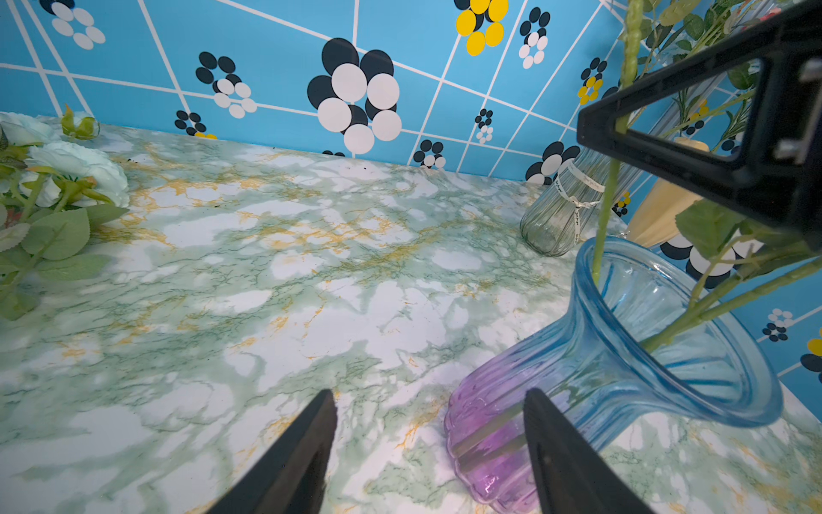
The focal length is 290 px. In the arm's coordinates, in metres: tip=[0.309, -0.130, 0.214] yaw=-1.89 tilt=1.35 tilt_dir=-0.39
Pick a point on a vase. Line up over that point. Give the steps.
Vase: at (706, 377)
Spot straight below the gripper: below the picture
Offset right in the picture ≈ 0.159 m
Offset up in the picture ≈ 0.033 m
Picture right, in the arm's axes = (cos(yaw), sin(yaw)) = (cos(-1.89), sin(-1.89)) = (-0.314, -0.949)
Picture up, in the arm's axes = (-sin(yaw), cos(yaw)) = (0.949, -0.314)
Move = offset right × picture right + offset up × picture up = 0.159 × (-0.314, -0.949) + 0.033 × (0.949, -0.314) = (-0.019, -0.161) m
Goal = tip + move = (0.309, -0.130) + (-0.019, -0.161) = (0.290, -0.291) m
Distance to move = √((-0.019)² + (-0.161)²) = 0.162 m
Lined up before the move (within 0.02 m)? 0.162 ≥ 0.02, so no
